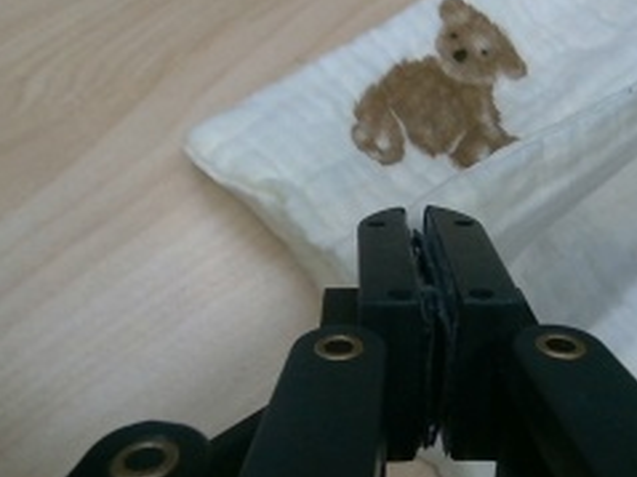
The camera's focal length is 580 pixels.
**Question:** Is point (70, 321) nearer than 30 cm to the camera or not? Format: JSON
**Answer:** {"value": true}

